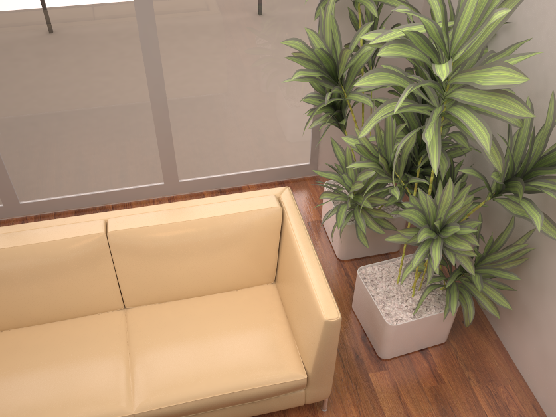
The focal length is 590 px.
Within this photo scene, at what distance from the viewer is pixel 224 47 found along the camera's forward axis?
3.48 meters

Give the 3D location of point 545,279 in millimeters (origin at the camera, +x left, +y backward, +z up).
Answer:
(-1266, -2729, -334)

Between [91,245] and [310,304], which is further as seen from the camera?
[91,245]

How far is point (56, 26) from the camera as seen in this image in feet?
10.5

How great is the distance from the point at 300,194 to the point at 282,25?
3.78 ft

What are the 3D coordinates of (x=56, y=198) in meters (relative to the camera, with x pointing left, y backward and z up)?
(1.44, -3.87, 0.06)

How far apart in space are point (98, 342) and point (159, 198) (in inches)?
61.4

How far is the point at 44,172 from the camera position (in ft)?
12.2

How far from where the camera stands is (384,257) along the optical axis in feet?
12.0

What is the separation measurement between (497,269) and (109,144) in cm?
240

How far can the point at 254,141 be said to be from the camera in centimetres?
395

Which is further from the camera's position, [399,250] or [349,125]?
[349,125]

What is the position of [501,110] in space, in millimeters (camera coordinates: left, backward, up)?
(-721, -1913, 314)

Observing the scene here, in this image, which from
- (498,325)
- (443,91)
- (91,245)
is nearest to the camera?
(443,91)

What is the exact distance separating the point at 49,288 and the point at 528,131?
2121mm

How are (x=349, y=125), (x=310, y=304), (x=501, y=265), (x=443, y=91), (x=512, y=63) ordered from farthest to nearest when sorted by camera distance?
(x=349, y=125), (x=501, y=265), (x=310, y=304), (x=443, y=91), (x=512, y=63)

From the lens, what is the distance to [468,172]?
7.14 ft

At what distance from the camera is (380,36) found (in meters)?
1.94

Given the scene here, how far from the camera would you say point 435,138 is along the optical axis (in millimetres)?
2029

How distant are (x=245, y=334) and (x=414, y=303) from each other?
926mm

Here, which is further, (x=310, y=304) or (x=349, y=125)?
(x=349, y=125)

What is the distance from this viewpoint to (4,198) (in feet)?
12.4

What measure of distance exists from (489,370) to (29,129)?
2.94m
